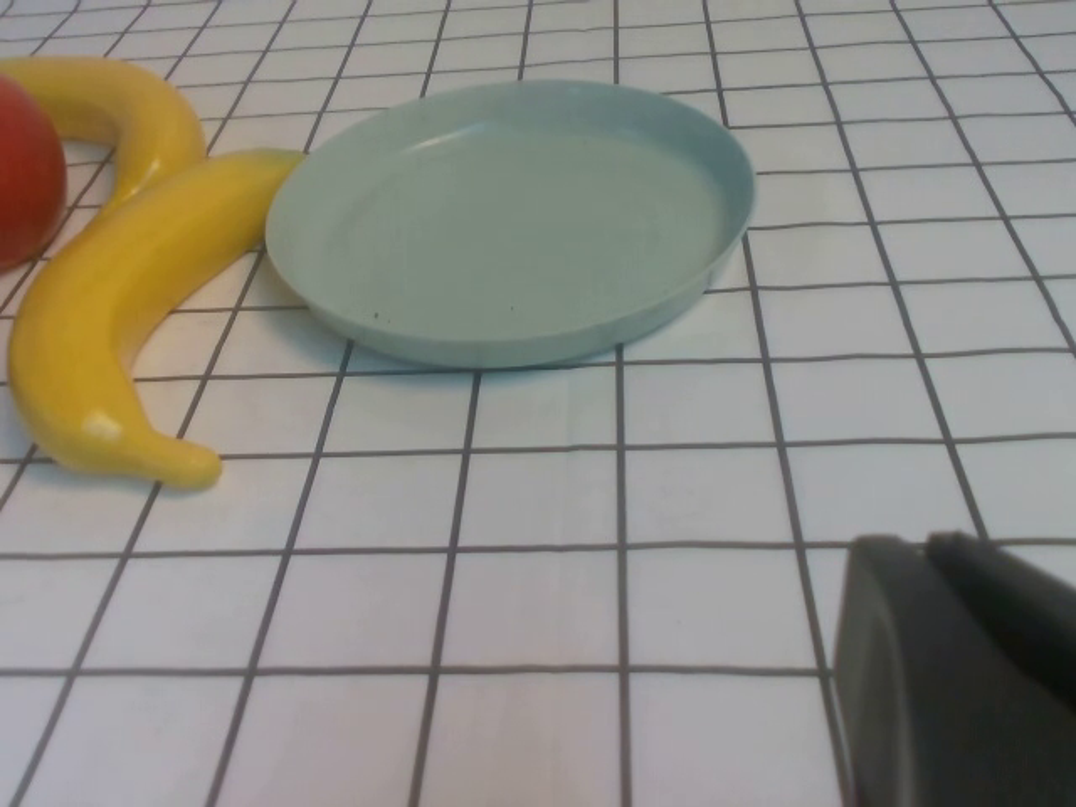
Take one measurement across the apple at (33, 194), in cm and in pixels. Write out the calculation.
True span ~ 6.2 cm
Edge pixels: (33, 100), (33, 256)
Span in the image = 256 - 100 = 156 px
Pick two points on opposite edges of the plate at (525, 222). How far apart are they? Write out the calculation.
True span ~ 18.1 cm
Edge pixels: (266, 238), (751, 211)
Span in the image = sqrt((751 - 266)**2 + (238 - 211)**2) = 486 px
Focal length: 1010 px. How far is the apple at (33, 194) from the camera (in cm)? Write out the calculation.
Depth = focal length * true span / span in the image = 1010 * 6.2 / 156 = 40.1 cm
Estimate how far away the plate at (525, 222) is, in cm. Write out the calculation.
Depth = focal length * true span / span in the image = 1010 * 18.1 / 486 = 37.6 cm
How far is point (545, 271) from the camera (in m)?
0.379
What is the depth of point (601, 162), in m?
0.433
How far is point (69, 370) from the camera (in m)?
0.310
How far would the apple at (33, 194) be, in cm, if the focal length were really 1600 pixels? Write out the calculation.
Depth = focal length * true span / span in the image = 1600 * 6.2 / 156 = 63.6 cm
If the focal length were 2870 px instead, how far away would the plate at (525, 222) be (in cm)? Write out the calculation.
Depth = focal length * true span / span in the image = 2870 * 18.1 / 486 = 106.9 cm
